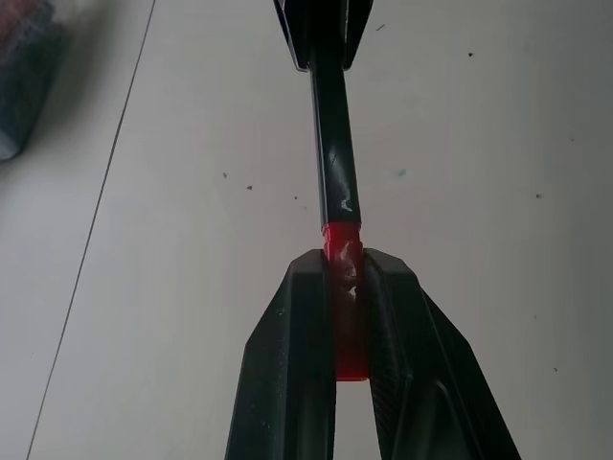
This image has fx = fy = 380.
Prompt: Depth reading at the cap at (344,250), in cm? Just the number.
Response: 9.2

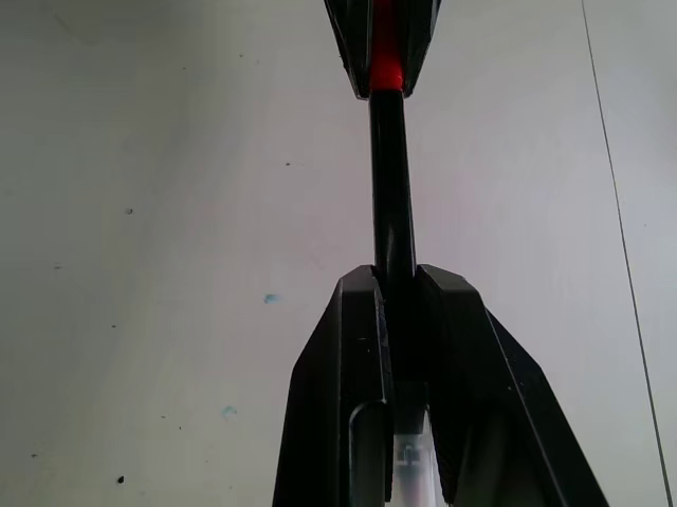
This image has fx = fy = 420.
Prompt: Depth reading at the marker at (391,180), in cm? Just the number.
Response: 9.7

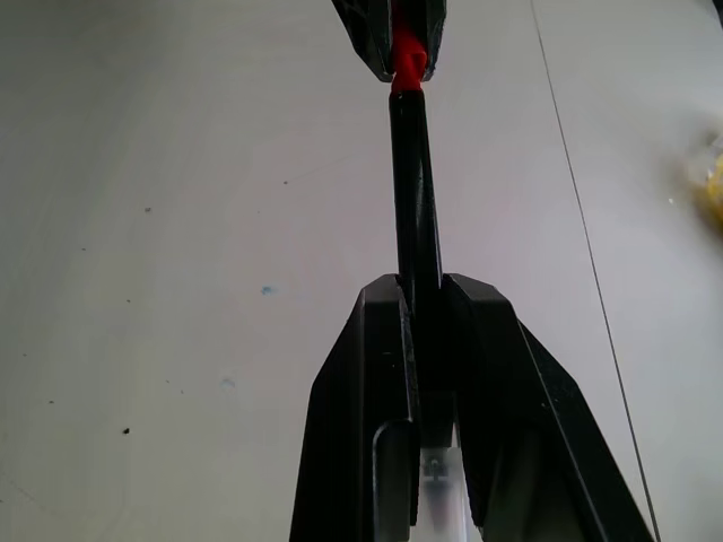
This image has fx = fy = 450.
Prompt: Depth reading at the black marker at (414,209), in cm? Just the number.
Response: 9.6

